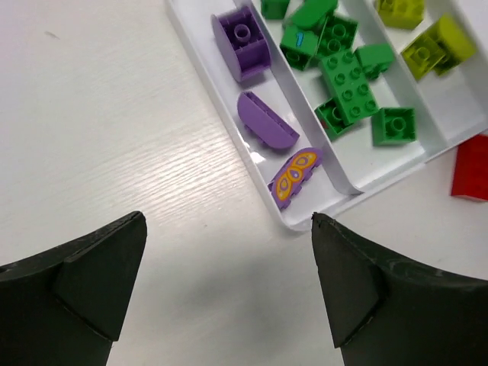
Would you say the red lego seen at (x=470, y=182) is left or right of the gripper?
right

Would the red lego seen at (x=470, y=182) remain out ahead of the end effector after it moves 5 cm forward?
yes

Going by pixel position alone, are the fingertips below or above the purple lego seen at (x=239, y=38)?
below

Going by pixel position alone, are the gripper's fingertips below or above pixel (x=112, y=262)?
above

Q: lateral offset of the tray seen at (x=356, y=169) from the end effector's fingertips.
right: 12.1 cm

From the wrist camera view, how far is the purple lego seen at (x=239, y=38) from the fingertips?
17.9 cm

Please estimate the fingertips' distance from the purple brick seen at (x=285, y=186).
11.9 cm

